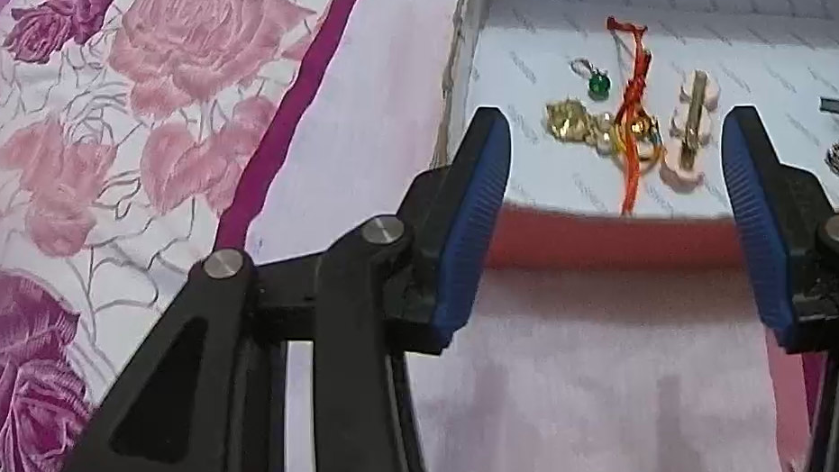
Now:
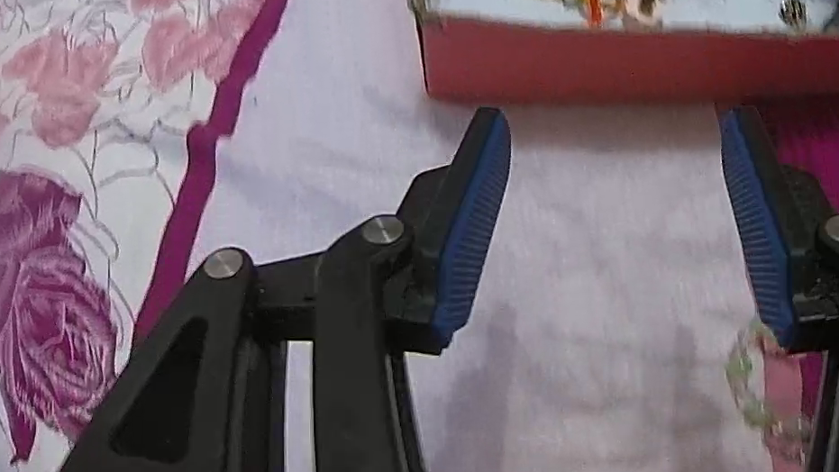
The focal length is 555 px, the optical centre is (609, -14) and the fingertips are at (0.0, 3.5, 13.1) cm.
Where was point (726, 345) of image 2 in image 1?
out of view
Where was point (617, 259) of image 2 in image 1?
[646, 437]
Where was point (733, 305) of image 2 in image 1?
out of view
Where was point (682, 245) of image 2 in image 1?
[713, 420]
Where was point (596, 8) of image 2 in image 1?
[633, 161]
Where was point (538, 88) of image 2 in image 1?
[569, 261]
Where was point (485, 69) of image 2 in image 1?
[513, 246]
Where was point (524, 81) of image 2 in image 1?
[555, 255]
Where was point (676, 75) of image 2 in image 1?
[718, 250]
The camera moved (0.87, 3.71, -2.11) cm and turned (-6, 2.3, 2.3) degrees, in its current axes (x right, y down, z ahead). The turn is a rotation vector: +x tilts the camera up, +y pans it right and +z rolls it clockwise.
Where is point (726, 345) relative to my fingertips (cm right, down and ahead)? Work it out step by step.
Match in image 1: out of view, so can't triangulate
Depth ≈ 14.6 cm
Right of the camera ≈ 3.7 cm
Down from the camera ≈ 11.4 cm
From the fingertips = (right, down, depth) - fingertips = (3.7, 11.4, 14.6) - (0.0, 3.5, 13.1) = (3.7, 7.9, 1.5) cm
Would closing now pinch that exact spot? no
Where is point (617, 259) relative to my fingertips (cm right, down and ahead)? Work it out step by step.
Match in image 1: (646, 437)
Lens distortion: too large to triangulate
Depth ≈ 16.5 cm
Right of the camera ≈ 0.3 cm
Down from the camera ≈ 8.9 cm
From the fingertips = (right, down, depth) - fingertips = (0.3, 8.9, 16.5) - (0.0, 3.5, 13.1) = (0.3, 5.4, 3.4) cm
Would closing now pinch that exact spot? no
